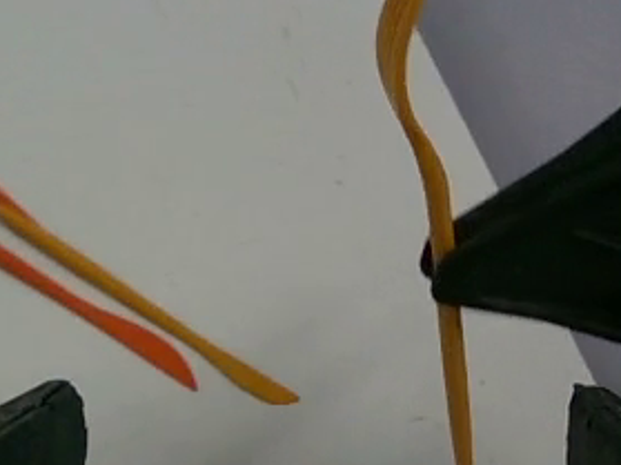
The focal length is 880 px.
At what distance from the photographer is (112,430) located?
1.295 feet

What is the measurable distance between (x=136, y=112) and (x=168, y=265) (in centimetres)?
8.7

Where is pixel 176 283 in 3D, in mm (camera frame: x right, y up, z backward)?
(-68, -27, -454)

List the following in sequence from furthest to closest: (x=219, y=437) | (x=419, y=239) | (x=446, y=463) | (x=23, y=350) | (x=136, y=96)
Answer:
(x=419, y=239) > (x=446, y=463) > (x=136, y=96) > (x=219, y=437) > (x=23, y=350)

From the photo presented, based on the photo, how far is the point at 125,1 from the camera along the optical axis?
0.507 meters

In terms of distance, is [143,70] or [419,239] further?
[419,239]

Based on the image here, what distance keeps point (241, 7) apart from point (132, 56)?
0.110 m

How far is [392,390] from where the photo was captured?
54.0cm

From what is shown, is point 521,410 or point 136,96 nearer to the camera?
point 136,96

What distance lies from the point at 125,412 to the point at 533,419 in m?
0.350

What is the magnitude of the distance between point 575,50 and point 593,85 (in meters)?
0.032

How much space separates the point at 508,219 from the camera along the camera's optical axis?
0.688 feet

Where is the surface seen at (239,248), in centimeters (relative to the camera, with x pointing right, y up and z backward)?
(-3.9, -0.9, -49.4)

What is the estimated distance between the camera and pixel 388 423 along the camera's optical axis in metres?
0.525

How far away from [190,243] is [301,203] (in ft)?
0.324

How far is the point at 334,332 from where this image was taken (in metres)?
0.523

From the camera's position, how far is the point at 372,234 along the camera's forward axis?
58.5 cm

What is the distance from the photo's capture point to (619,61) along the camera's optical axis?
0.700m

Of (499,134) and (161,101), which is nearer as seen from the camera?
(161,101)

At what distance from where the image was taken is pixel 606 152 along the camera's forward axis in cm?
20.9

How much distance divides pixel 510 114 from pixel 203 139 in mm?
351

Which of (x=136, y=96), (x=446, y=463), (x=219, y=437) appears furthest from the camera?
(x=446, y=463)

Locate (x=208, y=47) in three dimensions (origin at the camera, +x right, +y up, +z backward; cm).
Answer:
(-6.1, 11.0, -54.0)
